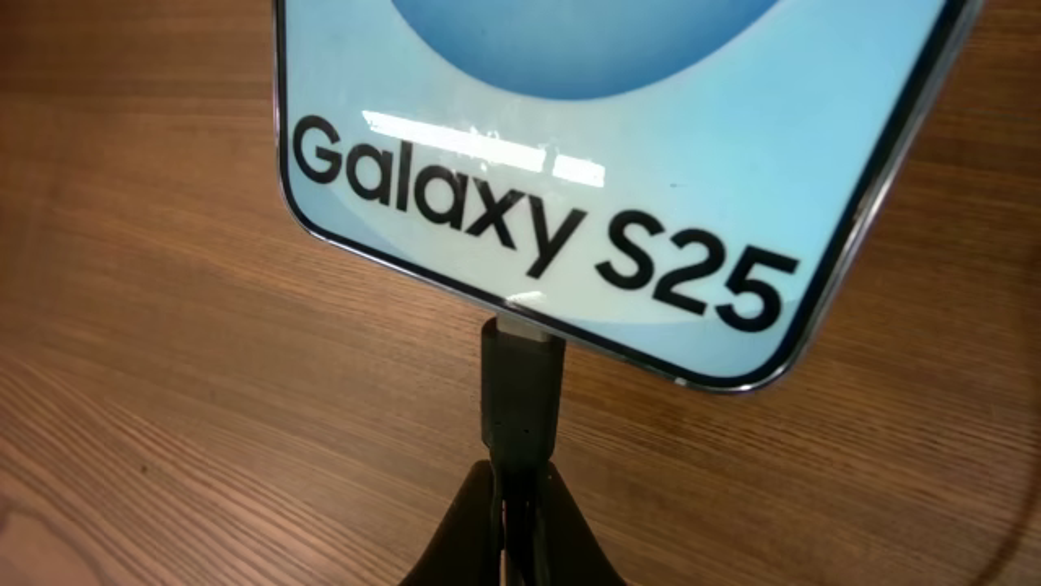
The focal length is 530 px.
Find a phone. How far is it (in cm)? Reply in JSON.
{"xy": [612, 161], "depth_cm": 5.5}
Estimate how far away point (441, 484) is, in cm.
30.1
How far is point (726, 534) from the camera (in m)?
0.249
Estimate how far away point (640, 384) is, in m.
0.273
